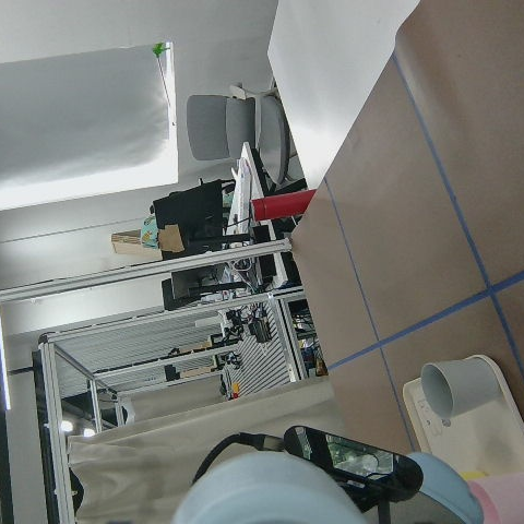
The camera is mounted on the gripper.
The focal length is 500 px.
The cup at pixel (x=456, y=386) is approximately 0.066 metres in width.
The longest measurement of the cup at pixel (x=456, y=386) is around 0.097 metres.
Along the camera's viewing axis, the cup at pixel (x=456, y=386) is 0.657 metres out.
